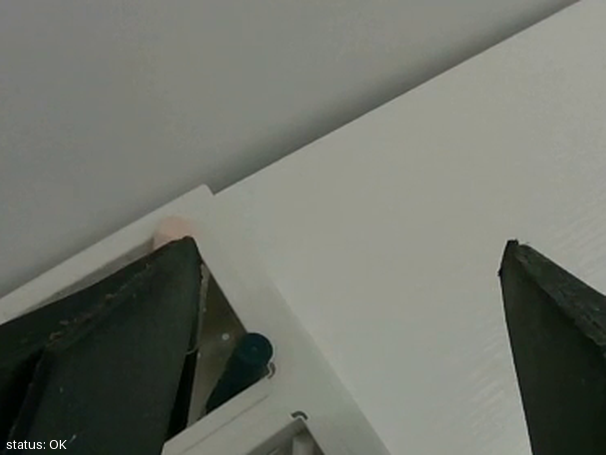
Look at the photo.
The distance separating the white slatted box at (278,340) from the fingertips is 94 millimetres.
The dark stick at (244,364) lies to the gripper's left.
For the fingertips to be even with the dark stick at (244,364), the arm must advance 9 millimetres.
